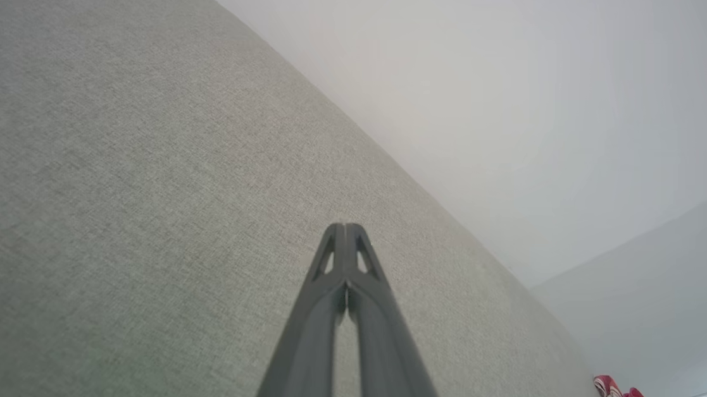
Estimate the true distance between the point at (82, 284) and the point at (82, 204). Approx. 41mm.
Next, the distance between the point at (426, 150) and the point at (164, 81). Approx. 512mm.
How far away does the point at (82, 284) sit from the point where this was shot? Approx. 138mm.
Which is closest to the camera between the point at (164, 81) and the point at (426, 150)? The point at (164, 81).
